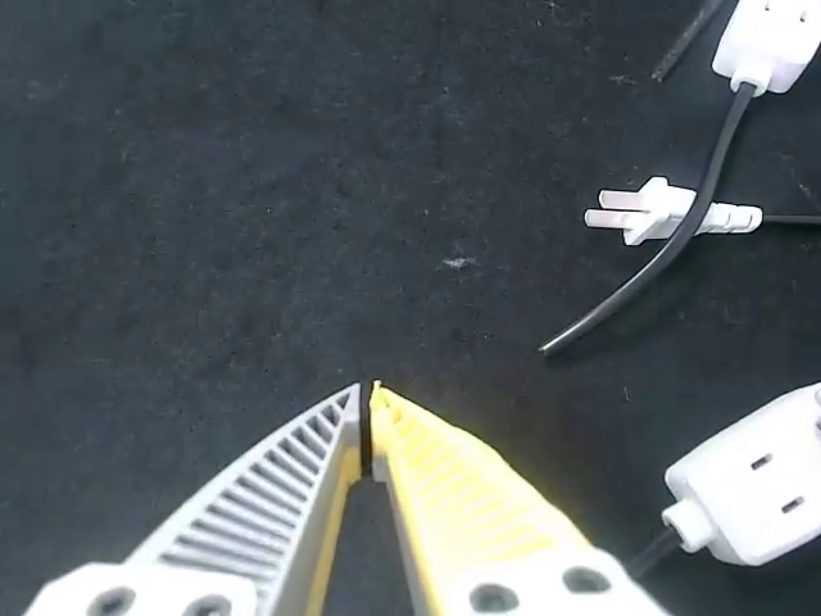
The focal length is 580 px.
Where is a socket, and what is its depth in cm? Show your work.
Pixel: (757, 481)
Opposite edges: (741, 420), (741, 565)
Size in the image = 565 - 420 = 145 px
True size: about 3.6 cm
Depth = focal length * true size / size in the image = 580 * 3.6 / 145 = 14.4 cm
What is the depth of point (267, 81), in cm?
23.0
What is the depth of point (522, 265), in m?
0.194
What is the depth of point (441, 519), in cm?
8.7
